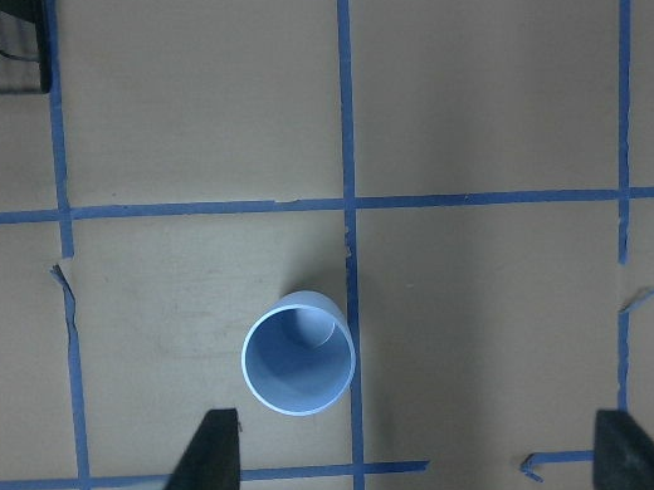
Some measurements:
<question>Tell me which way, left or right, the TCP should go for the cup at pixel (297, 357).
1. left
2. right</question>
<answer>1.</answer>
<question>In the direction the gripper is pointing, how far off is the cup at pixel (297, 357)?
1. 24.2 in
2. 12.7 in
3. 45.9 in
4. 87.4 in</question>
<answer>2.</answer>
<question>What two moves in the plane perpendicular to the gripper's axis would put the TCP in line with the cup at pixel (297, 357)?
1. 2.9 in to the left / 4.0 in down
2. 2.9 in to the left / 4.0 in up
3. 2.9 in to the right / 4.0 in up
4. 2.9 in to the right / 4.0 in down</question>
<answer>1.</answer>
